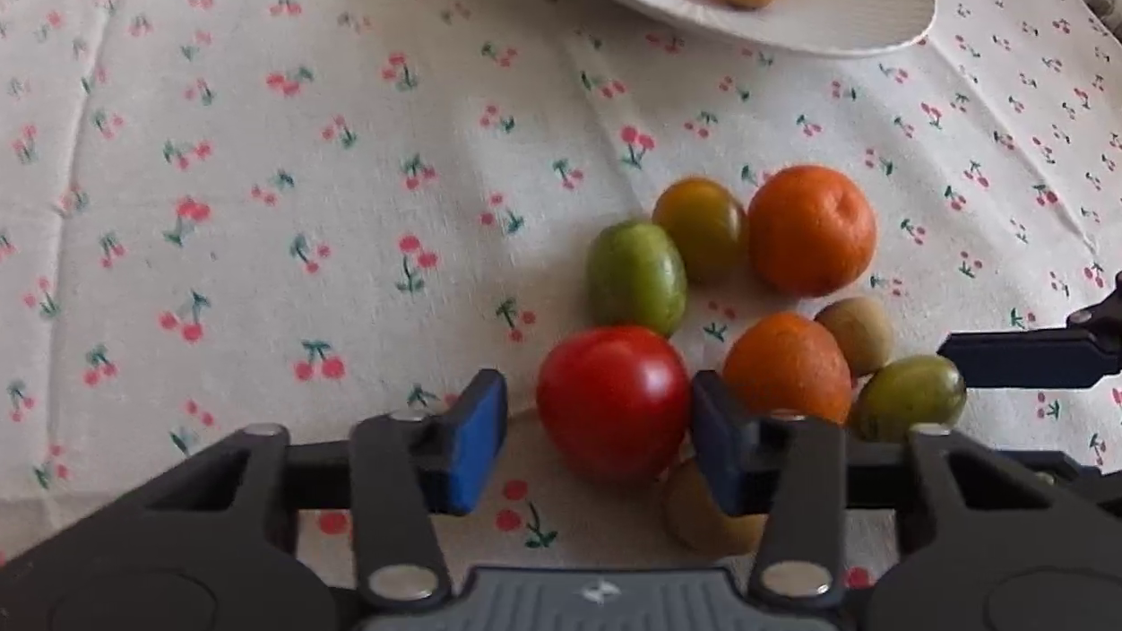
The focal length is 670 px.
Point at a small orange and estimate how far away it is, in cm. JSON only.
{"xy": [788, 367], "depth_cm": 15.6}
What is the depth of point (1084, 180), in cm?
28.0
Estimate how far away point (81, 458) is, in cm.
13.0
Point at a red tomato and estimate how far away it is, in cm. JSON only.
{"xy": [613, 402], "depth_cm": 14.3}
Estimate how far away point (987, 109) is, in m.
0.294
